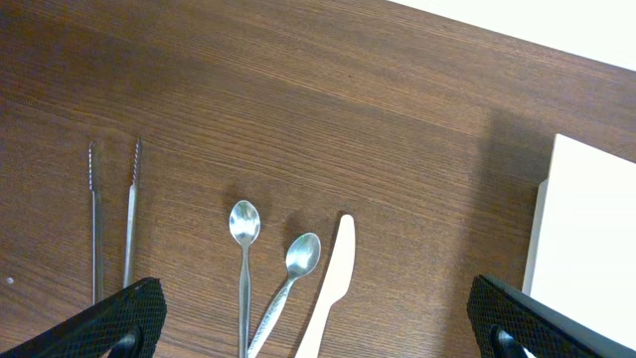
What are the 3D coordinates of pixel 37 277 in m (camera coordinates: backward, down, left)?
(-0.271, 0.083, 0.239)

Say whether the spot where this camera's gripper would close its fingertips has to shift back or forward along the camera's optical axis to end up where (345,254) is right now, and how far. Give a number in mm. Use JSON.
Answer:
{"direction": "forward", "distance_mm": 207}

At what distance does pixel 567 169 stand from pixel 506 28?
0.199 m

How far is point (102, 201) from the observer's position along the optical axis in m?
0.294

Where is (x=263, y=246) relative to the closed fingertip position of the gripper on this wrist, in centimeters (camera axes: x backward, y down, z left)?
(-20.3, 2.7, 5.0)

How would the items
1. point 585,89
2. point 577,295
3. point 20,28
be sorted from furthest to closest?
point 585,89 → point 20,28 → point 577,295

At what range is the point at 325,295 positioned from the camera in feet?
0.956

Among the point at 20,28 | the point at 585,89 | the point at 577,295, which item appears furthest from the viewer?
the point at 585,89

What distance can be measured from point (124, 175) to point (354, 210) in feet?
0.725

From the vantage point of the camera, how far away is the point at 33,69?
0.323m

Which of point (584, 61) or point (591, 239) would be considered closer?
point (591, 239)

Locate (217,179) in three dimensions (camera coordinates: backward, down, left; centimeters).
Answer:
(-31.1, 0.0, 9.8)

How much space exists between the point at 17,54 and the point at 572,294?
0.576 metres

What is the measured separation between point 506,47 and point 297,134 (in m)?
0.285

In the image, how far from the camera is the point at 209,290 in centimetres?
28.3

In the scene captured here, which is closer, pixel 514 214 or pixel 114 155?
pixel 114 155

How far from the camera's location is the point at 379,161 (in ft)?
1.095

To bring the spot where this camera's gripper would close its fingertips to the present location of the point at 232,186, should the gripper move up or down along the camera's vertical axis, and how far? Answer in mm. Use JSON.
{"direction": "up", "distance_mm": 27}

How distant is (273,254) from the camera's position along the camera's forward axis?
0.976ft

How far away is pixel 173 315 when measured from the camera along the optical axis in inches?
10.82

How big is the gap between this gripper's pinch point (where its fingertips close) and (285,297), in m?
0.208

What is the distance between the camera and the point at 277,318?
283 mm

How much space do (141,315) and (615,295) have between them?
372 mm

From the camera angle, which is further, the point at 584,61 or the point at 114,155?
the point at 584,61

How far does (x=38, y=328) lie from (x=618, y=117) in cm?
63.1

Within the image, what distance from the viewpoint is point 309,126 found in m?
0.336

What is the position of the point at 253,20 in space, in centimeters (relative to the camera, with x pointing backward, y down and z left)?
(-36.6, -18.2, 7.4)
